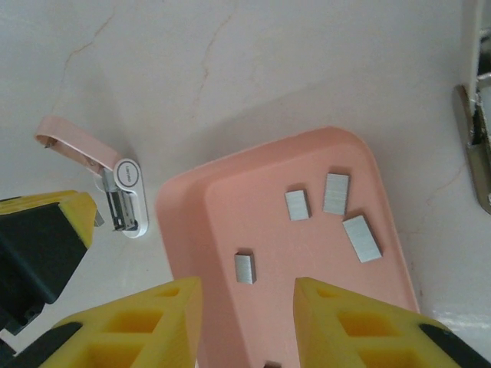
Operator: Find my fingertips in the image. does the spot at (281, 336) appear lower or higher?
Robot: Lower.
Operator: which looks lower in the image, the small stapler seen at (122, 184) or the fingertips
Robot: The fingertips.
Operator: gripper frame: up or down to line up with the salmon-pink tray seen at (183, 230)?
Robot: Down.
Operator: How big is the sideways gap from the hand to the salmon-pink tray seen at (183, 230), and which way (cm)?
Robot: 4.3 centimeters left.
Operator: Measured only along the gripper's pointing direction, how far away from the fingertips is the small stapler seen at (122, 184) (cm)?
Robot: Approximately 13.9 centimeters.
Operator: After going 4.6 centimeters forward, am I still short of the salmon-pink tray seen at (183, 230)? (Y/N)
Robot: Y.
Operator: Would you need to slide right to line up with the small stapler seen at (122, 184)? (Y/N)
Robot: N.
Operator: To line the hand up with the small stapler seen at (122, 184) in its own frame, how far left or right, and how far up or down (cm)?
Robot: 9.7 centimeters left / 3.3 centimeters down.
